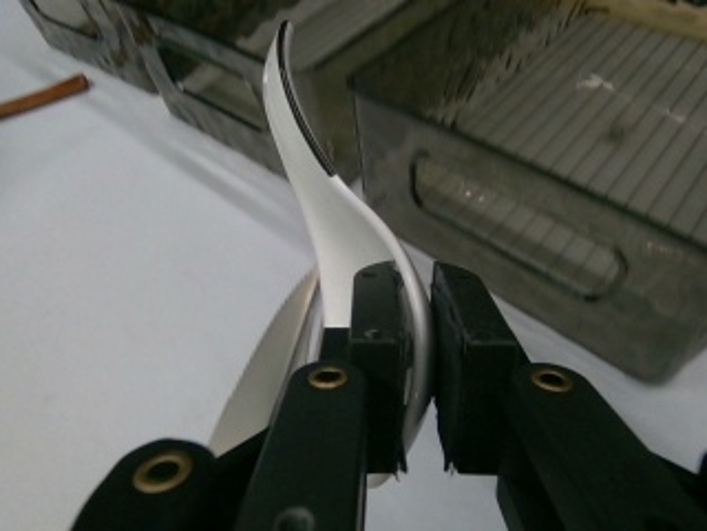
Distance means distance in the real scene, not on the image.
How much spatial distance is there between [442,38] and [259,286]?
143 mm

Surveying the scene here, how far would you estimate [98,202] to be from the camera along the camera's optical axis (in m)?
0.28

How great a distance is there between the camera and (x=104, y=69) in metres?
0.36

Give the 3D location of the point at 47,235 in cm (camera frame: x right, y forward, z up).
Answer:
(-17.0, 26.9, 1.7)

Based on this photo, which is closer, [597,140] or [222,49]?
[222,49]

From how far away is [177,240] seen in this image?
254 millimetres

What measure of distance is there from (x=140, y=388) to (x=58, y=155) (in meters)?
0.19

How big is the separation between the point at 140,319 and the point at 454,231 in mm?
150

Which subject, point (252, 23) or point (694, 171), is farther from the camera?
point (252, 23)

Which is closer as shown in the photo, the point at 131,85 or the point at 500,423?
the point at 500,423

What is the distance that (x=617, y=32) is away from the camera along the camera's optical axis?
31.6 cm

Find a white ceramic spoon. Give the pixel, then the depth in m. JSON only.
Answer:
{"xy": [323, 186], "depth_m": 0.116}

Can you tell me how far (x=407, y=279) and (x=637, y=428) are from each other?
0.14 metres

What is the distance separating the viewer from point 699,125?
0.26 metres

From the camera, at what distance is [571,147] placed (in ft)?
0.84

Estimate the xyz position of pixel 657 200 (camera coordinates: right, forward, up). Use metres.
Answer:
(0.149, 0.230, 0.032)

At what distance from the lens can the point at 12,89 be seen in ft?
1.20

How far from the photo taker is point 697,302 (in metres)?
0.14
